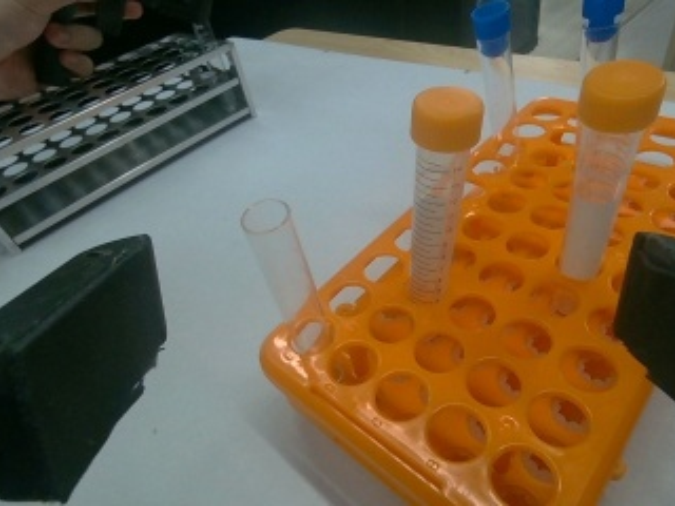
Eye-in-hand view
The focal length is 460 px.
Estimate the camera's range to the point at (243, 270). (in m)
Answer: The camera is 0.295 meters from the point at (243, 270).
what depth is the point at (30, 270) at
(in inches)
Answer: Its depth is about 13.4 inches.
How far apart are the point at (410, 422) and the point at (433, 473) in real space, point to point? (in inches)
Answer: Estimated: 0.7 inches.
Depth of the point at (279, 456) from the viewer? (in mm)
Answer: 201 millimeters or so.
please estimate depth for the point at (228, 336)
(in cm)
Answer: Maybe 25.8 centimeters.
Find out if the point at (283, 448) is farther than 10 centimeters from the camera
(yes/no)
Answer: yes
